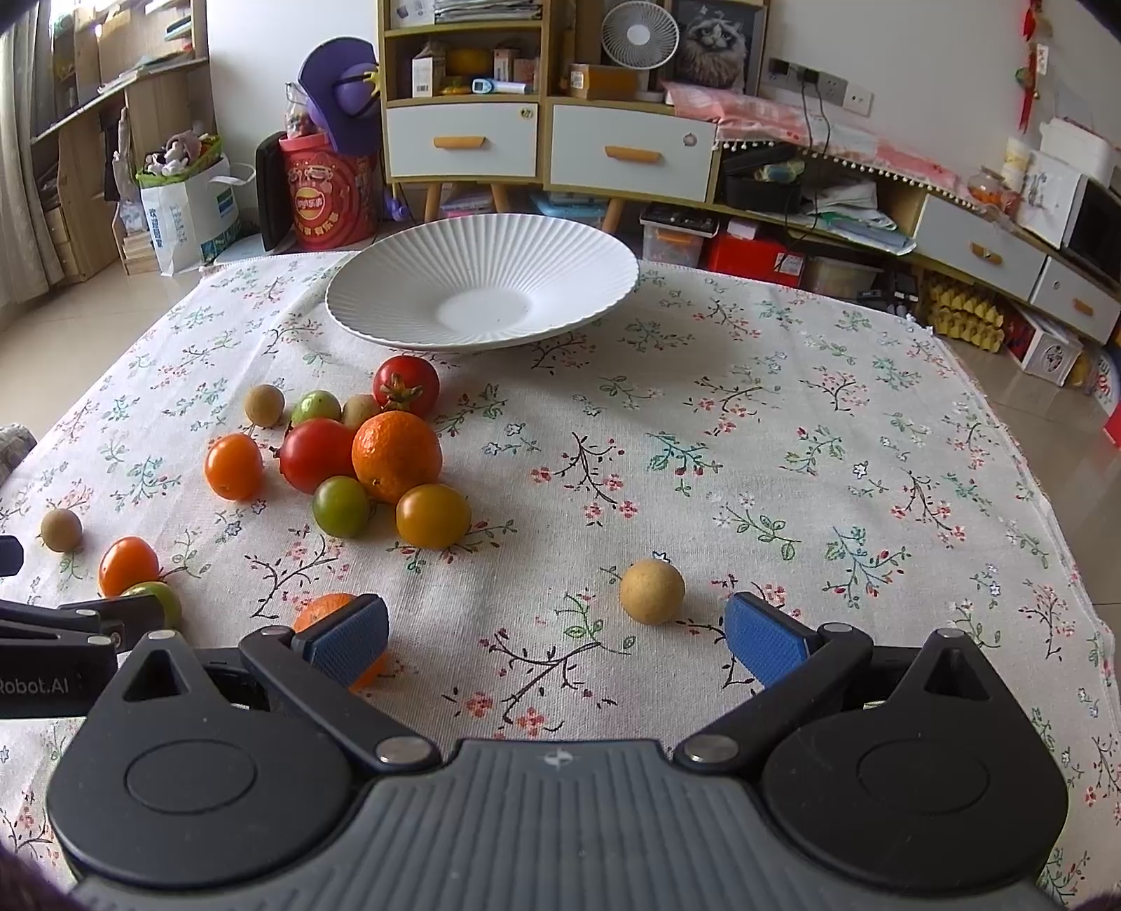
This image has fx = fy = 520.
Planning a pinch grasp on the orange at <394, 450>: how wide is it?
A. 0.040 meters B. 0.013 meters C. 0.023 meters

A.

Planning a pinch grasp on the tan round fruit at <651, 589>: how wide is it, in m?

0.025 meters.

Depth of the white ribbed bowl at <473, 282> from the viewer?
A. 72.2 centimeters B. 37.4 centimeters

B.

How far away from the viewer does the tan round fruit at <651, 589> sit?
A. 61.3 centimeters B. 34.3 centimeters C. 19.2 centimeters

C.

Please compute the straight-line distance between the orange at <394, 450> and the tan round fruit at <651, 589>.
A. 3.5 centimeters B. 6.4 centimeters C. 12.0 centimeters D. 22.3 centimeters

C.

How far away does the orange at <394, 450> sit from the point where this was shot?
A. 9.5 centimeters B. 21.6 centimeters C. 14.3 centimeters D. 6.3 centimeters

B.

